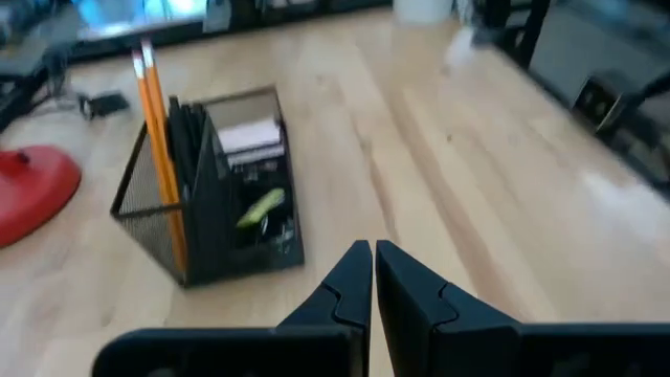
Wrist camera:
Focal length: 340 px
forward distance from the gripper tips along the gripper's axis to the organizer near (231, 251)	5.3 in
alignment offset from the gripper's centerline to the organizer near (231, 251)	left by 3.6 in; down by 3.0 in
